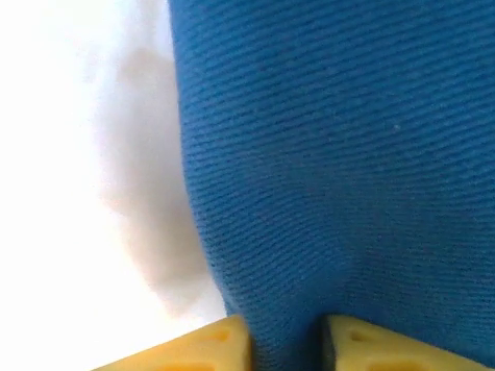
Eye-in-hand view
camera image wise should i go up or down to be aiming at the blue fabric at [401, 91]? up
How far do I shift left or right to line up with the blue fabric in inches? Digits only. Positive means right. 0.7
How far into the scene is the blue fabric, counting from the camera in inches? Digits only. 2.6
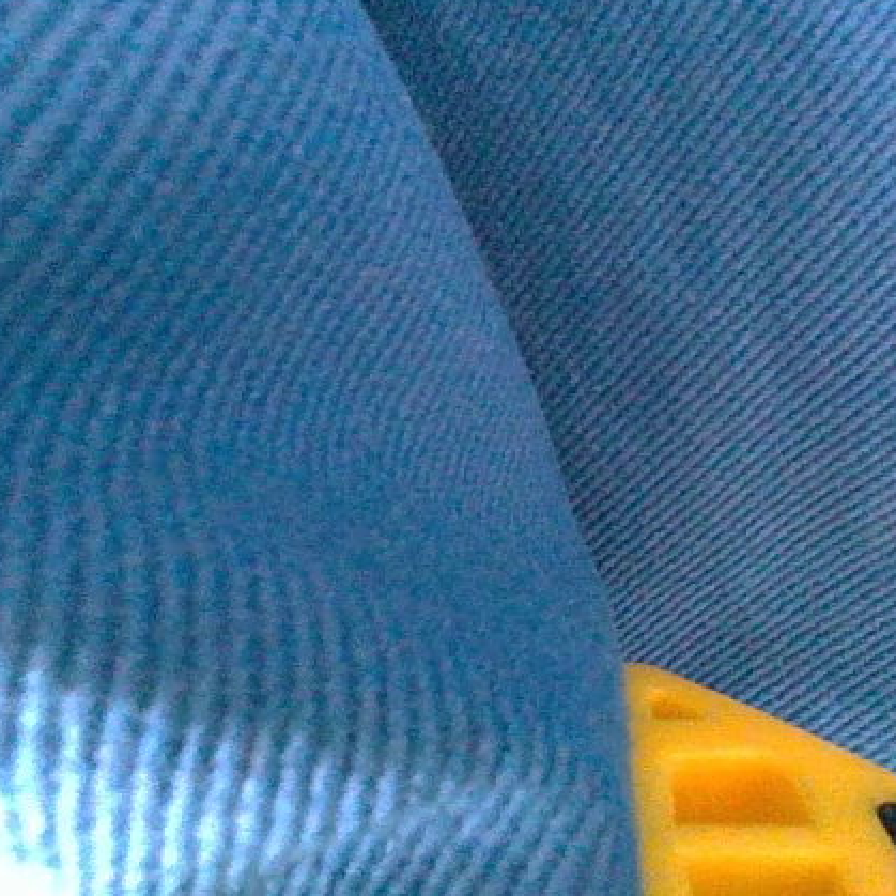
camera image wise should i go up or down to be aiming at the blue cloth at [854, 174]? up
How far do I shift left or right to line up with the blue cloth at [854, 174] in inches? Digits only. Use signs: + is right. 1.2
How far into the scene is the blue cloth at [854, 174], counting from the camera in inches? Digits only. 3.7
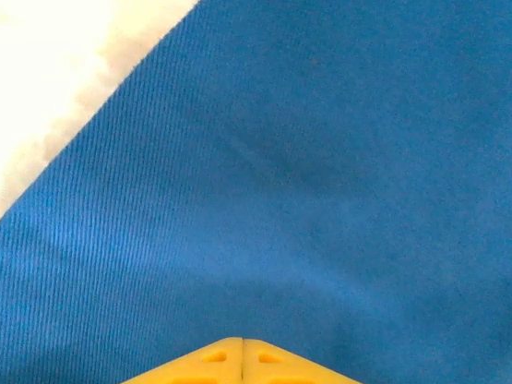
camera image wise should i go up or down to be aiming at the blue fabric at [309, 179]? up
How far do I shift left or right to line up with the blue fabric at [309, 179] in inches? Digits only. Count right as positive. 1.0
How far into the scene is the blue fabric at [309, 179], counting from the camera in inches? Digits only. 5.5
